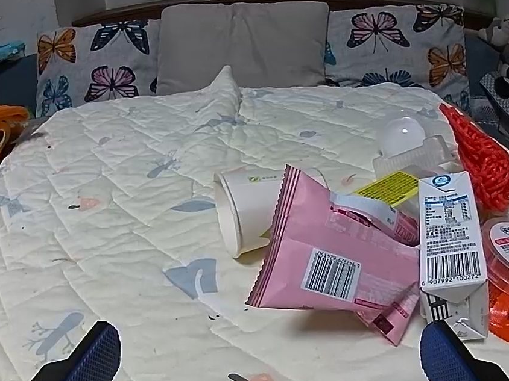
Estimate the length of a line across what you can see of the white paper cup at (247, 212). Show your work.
Actual size ~ 6.6 cm
Edges: (246, 251), (249, 169)
Size in pixels = sqrt((249 - 246)**2 + (251 - 169)**2) = 82 px
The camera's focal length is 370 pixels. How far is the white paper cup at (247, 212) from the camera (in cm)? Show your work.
Depth = focal length * actual size / size in pixels = 370 * 6.6 / 82 = 29.8 cm
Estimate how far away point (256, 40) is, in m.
1.135
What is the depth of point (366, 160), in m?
0.429
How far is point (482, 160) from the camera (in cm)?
28.7
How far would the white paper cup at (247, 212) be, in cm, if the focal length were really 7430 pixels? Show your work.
Depth = focal length * actual size / size in pixels = 7430 * 6.6 / 82 = 598.0 cm
